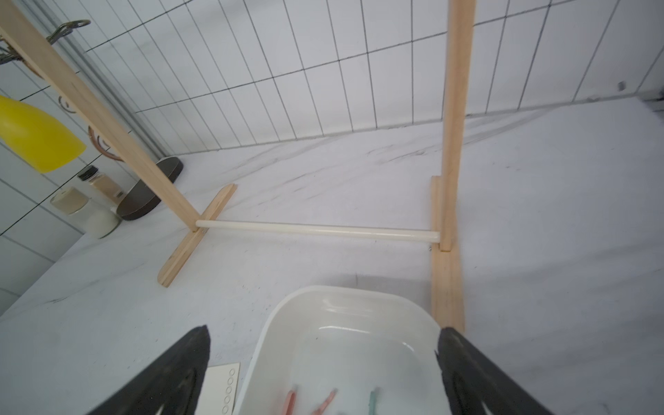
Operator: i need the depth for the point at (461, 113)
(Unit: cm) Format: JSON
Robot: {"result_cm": 17.3}
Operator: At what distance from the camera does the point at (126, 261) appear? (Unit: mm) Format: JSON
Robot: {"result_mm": 462}
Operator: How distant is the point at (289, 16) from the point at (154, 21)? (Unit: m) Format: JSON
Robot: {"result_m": 0.319}
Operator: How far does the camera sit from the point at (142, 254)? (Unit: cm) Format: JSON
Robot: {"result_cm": 46.0}
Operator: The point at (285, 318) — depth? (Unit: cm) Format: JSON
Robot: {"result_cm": 23.6}
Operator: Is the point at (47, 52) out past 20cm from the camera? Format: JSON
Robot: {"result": true}
